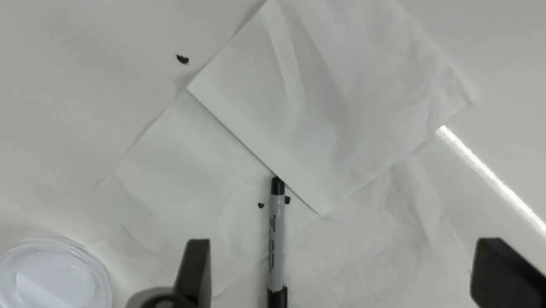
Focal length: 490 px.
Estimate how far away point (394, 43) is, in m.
0.277
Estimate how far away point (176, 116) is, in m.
0.314
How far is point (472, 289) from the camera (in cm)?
16.1
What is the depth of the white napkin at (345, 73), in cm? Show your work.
Actual span ≈ 12.1 cm
Edge pixels: (262, 161), (406, 11)
Apparent span = √((406 − 262)² + (161 − 11)²) = 208 px
Depth = focal length × actual span / apparent span = 490 × 12.1 / 208 = 28.5 cm
